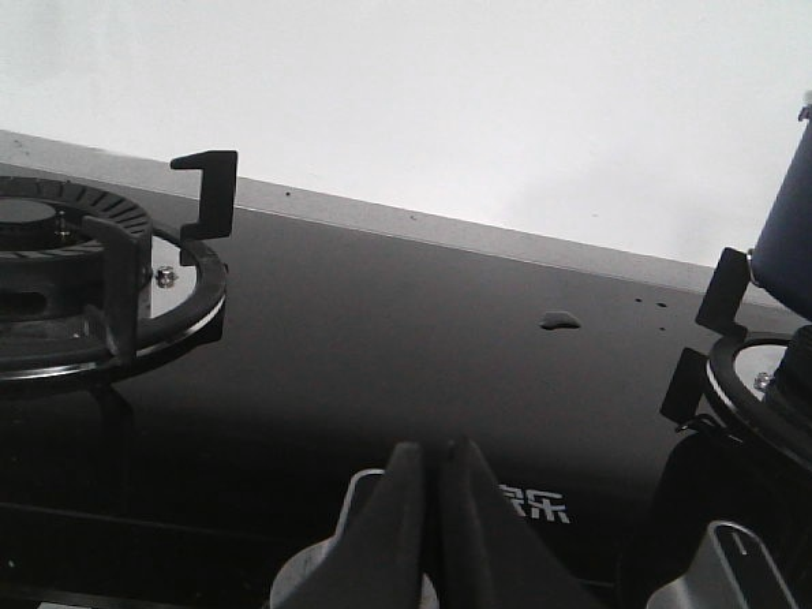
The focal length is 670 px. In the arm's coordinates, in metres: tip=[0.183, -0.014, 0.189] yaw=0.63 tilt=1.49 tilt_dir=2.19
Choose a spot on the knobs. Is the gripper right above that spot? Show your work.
Knobs: pixel (729, 600)
Going straight down, the gripper lands: below the image
Gap right in the image ≈ 0.078 m
Gap up in the image ≈ 0.022 m
Image right, in the arm's axes = (cos(yaw), sin(yaw)) = (cos(0.63), sin(0.63)) = (0.808, 0.589)
Image up, in the arm's axes = (-sin(yaw), cos(yaw)) = (-0.589, 0.808)
Move = gap right * image right + gap up * image up = 0.078 * (0.808, 0.589) + 0.022 * (-0.589, 0.808) = (0.050, 0.064) m
Goal = tip + move = (0.183, -0.014) + (0.050, 0.064) = (0.233, 0.050) m
Length of the move = sqrt(0.050^2 + 0.064^2) = 0.081 m
Lined up (within 0.02 m)? 0.081 >= 0.02, so no
